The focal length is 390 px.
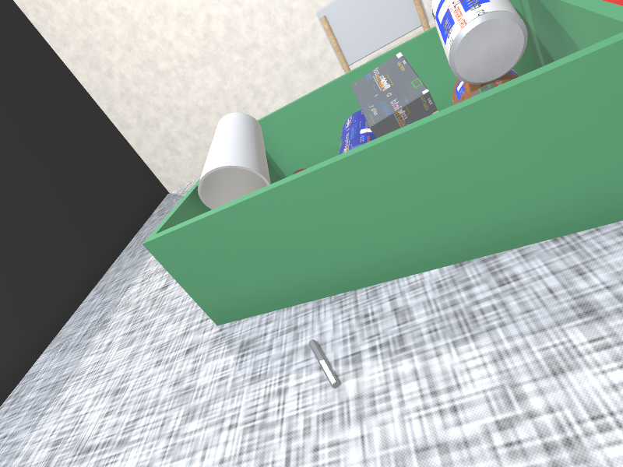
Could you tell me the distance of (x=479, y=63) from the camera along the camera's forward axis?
13.91 inches

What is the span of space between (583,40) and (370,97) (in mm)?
161

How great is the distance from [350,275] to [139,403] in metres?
0.244

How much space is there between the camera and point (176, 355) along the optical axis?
414 millimetres

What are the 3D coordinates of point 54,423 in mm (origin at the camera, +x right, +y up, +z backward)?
(-285, -212, -429)

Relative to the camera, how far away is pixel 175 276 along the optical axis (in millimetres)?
384

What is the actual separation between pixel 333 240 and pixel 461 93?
0.754ft

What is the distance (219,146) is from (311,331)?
0.753 feet

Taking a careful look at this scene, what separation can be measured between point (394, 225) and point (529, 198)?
0.094 m

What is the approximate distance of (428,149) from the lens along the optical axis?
0.259 meters

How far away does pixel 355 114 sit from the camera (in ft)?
1.489

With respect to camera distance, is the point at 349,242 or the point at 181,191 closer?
the point at 349,242

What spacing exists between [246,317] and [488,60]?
33.8 centimetres

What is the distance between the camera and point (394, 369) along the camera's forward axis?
0.261 m

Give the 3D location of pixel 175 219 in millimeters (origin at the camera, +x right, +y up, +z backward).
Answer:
(-140, 15, -398)

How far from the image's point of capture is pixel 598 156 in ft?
0.791

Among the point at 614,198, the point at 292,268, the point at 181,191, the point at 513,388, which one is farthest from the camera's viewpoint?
the point at 181,191

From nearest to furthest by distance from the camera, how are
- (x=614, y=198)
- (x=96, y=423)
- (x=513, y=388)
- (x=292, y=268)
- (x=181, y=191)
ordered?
(x=513, y=388), (x=614, y=198), (x=292, y=268), (x=96, y=423), (x=181, y=191)

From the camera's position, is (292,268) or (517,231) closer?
(517,231)

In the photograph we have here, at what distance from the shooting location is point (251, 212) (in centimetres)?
31.9

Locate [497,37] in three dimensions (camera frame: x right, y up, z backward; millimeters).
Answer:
(161, 170, -335)

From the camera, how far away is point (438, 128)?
0.818ft
